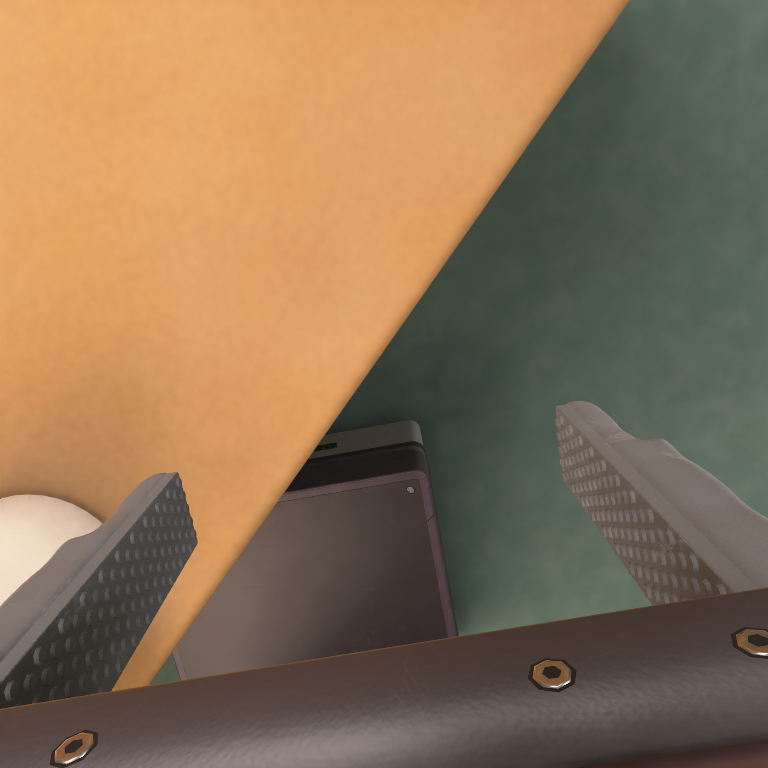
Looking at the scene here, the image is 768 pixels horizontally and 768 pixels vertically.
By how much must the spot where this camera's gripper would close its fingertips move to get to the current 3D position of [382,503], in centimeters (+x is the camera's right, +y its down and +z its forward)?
(0.2, 12.7, 61.7)

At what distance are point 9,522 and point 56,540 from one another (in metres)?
0.019

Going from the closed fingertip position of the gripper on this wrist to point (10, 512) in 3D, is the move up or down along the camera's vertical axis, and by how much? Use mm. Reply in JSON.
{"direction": "down", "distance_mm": 25}

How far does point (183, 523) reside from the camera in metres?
0.179

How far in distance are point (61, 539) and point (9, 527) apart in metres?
0.019

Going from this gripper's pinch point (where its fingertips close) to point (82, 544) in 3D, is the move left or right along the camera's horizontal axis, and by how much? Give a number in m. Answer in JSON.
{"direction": "left", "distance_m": 0.065}

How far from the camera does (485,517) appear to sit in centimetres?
107.1

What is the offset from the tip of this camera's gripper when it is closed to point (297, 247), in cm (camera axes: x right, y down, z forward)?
(-3.1, -8.2, 6.5)

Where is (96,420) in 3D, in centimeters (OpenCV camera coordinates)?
(-12.3, 1.6, 26.6)

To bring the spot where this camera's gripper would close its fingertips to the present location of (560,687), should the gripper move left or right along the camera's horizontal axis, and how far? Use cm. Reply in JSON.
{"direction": "right", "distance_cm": 2.1}

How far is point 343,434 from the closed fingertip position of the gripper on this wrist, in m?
0.799

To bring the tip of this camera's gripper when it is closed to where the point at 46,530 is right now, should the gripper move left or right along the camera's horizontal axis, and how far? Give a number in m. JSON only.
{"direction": "left", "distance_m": 0.132}

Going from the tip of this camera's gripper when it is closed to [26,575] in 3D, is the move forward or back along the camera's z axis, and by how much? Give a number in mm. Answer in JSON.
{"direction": "forward", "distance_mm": 40}

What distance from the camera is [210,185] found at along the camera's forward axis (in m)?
0.243

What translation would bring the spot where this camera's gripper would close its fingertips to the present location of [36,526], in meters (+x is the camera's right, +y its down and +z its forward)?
(-0.135, 0.030, 0.065)

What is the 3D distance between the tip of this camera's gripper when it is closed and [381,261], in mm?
101

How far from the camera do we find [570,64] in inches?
9.17

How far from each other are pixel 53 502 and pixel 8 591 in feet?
0.196

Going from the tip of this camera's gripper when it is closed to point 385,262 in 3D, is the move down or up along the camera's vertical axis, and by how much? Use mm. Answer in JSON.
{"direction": "up", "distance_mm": 76}

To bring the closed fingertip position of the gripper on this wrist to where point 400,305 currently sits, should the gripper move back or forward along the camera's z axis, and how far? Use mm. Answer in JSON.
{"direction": "forward", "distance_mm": 71}
